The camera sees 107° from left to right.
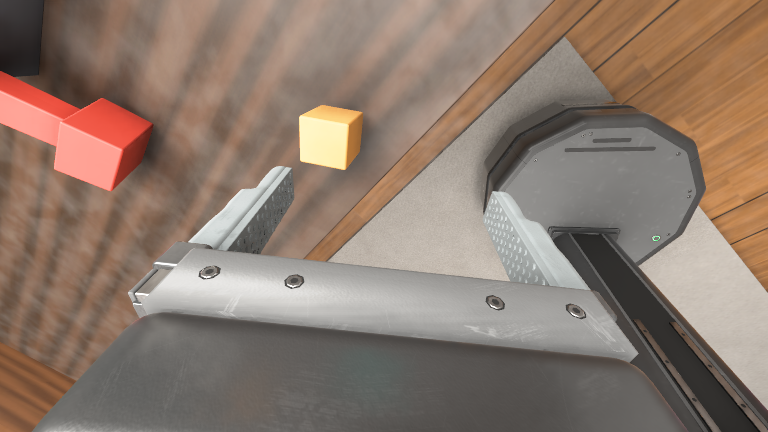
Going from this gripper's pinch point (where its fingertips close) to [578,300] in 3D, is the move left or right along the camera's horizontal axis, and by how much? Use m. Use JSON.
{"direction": "right", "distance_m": 0.047}

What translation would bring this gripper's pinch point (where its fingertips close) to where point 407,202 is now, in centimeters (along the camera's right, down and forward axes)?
(9.0, -4.2, 98.1)

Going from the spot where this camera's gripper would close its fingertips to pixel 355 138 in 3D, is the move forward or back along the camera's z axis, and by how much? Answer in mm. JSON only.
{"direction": "forward", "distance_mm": 83}

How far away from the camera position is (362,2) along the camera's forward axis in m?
0.217

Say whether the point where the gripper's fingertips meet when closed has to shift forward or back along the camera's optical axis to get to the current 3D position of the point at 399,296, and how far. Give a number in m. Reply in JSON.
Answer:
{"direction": "back", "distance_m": 0.093}

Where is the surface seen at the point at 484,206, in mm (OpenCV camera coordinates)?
(328, -31, 934)

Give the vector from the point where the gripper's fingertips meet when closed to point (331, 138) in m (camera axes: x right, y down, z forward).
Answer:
(-0.045, -0.048, 0.060)

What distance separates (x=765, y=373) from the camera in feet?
4.170

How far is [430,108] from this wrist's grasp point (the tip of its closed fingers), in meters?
0.122

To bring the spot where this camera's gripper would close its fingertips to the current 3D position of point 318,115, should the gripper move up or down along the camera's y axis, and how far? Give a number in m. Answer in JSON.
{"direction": "up", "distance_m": 0.067}

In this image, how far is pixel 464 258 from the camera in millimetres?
1234

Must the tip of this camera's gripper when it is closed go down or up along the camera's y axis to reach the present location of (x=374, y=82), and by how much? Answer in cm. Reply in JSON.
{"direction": "up", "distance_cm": 10.2}

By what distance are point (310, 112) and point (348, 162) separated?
0.163 ft

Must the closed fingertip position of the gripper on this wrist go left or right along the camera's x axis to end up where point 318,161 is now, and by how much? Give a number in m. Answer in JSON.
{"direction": "left", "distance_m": 0.058}

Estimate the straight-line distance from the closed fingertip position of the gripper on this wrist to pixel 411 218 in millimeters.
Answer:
1021

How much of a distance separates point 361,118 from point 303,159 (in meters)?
0.063

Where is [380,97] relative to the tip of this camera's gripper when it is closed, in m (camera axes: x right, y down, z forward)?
(-0.007, -0.091, 0.086)

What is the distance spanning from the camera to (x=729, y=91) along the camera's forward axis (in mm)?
808

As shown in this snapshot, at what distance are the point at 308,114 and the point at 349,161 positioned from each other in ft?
0.159

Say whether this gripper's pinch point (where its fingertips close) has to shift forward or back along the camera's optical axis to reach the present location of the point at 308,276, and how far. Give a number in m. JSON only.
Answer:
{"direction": "back", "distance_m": 0.091}
